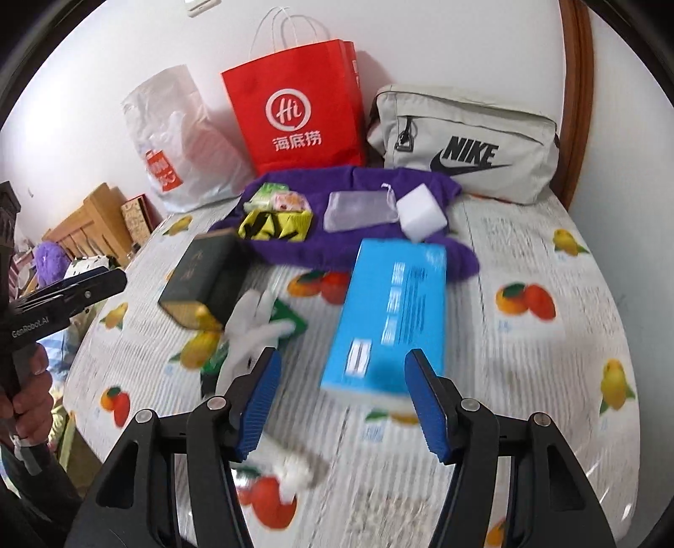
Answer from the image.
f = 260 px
Input: Which one is more in the foreground, the spot at pixel [312, 108] or the spot at pixel [281, 170]? Tell me briefly.
Output: It's the spot at pixel [312, 108].
Input: Where along the depth axis is the spot at pixel [533, 204], counting from the camera? Tell me briefly.
Output: Looks like 0.364 metres.
Input: Tell me the distance between the camera and the spot at pixel [248, 269]. Tell me briefly.
Output: That's 0.346 metres.
Input: Please compute the straight-line distance between the spot at pixel [281, 170] and the spot at pixel [312, 108]. Tell me briefly.
Output: Around 0.151 metres.
Input: The spot at pixel [231, 81] is how far from the camera? Tell me briefly.
Output: Around 0.335 metres.
Input: Checking: how far is the spot at pixel [258, 200] from my camera right now? Tell me briefly.
Output: Around 0.415 metres.
Input: The spot at pixel [517, 189] — depth? Tell me briefly.
Output: Somewhere near 0.347 metres.
